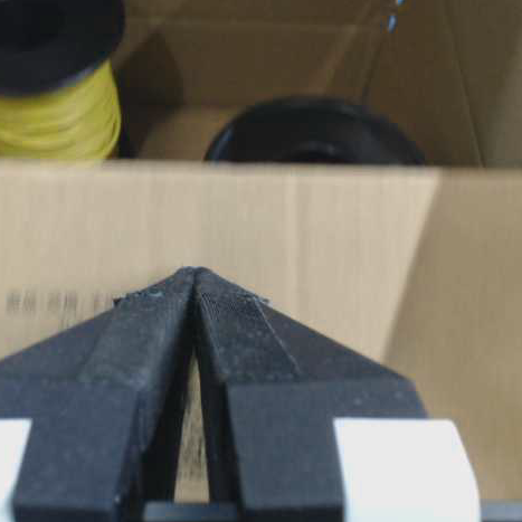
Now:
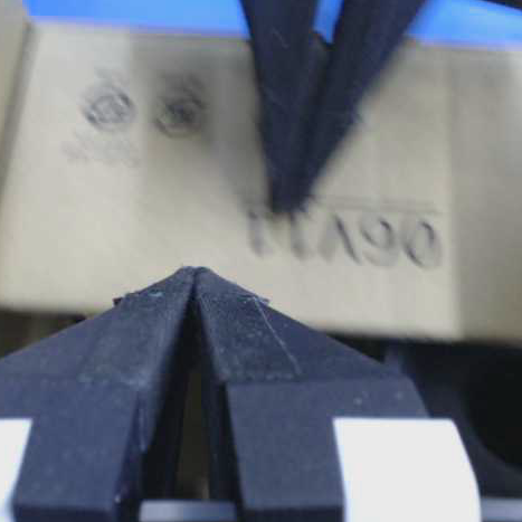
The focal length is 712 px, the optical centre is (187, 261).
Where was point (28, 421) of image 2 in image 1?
on the gripper
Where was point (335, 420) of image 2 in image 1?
on the gripper
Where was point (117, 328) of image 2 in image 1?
on the gripper
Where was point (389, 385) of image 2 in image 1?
on the gripper
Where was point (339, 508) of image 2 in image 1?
on the gripper
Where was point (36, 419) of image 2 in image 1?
on the gripper
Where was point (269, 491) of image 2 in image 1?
on the gripper
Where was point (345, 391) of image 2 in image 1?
on the gripper
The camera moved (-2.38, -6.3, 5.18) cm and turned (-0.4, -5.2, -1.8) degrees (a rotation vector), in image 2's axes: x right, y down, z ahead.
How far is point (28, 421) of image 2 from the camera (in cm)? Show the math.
Match in image 1: it moves with the camera, so can't triangulate
Estimated depth ≈ 7.1 cm
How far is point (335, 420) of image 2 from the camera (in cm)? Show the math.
Match in image 1: it moves with the camera, so can't triangulate
Estimated depth ≈ 7.2 cm
